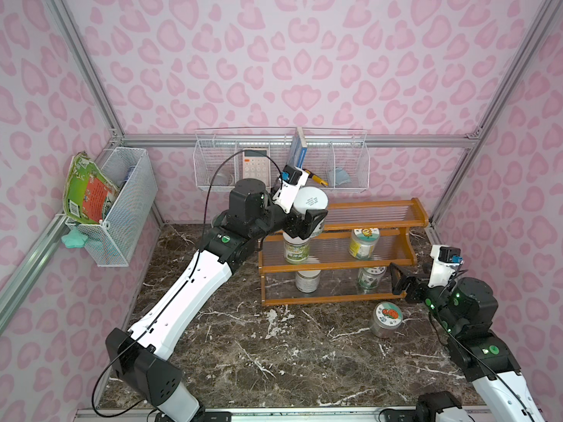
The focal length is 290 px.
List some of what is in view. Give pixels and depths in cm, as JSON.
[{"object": "mint star-shaped toy", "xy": [74, 238], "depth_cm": 63.9}, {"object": "green red snack bag", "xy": [89, 195], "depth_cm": 75.5}, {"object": "white mesh side basket", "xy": [112, 242], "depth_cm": 74.2}]
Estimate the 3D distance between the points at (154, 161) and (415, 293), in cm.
96.9
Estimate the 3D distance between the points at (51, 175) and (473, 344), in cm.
99.0
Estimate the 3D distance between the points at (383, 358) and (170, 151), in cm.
98.9
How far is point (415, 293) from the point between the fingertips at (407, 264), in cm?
10.7
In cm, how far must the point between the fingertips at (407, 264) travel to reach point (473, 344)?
24.5
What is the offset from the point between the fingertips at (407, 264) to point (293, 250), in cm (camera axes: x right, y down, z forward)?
-27.9, -3.3, 13.5
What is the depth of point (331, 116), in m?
0.937
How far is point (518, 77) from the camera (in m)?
0.806
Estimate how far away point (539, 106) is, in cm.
76.0
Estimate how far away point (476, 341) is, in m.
0.513
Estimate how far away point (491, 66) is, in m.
0.824
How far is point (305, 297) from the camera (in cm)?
101.0
